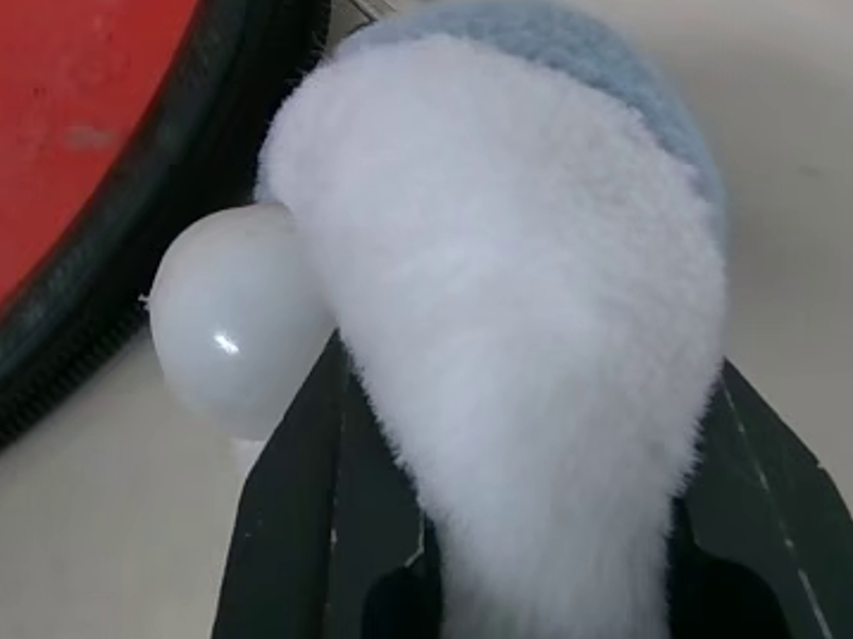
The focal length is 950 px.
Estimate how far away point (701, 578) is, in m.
0.061
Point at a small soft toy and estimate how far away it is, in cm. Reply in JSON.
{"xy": [489, 189], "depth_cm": 6.8}
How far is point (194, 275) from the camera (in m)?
0.092
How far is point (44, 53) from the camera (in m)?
0.148
